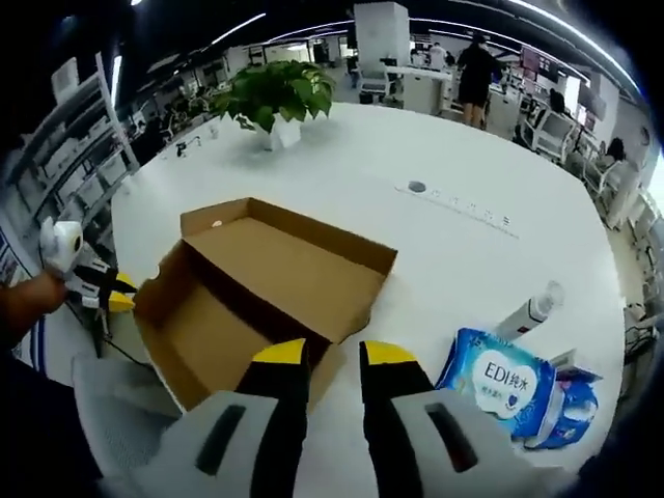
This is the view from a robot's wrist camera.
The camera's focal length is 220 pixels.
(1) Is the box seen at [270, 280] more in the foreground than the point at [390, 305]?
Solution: yes
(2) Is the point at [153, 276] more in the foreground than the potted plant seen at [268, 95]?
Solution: yes
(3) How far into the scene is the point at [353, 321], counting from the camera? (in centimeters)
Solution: 20.7 centimeters
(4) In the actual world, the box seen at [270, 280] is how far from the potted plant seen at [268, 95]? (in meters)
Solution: 0.509 meters
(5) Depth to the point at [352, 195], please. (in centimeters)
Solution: 44.4 centimeters
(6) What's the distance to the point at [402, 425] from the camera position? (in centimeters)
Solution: 4.6 centimeters
